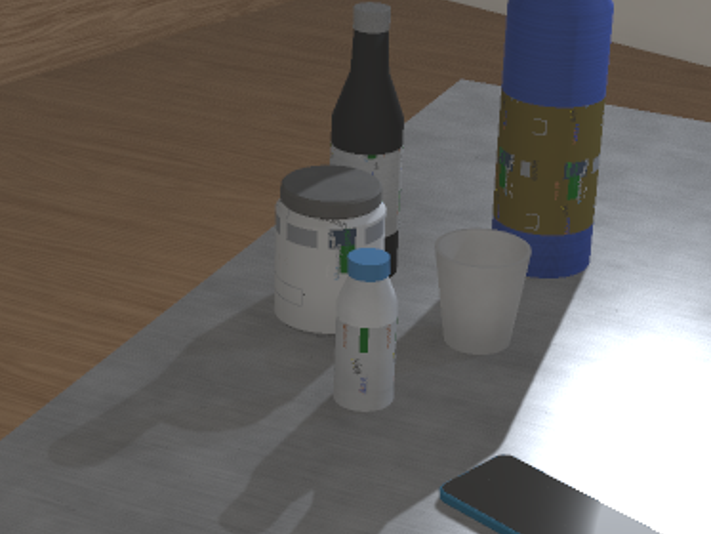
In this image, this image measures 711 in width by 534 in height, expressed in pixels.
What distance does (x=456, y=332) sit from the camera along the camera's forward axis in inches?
52.13

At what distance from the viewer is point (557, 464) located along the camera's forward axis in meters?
1.18

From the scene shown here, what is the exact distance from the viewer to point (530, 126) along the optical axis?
4.612 ft

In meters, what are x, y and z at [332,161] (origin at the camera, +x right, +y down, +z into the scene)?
(-0.019, -0.088, 1.412)

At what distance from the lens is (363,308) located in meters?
1.21

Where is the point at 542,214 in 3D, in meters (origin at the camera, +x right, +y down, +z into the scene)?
(0.157, -0.044, 1.434)

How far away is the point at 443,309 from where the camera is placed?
1330mm

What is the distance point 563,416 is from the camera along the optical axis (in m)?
1.24

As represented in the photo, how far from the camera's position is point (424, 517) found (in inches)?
44.07

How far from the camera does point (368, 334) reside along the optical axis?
1.22 meters

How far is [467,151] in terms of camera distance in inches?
67.99
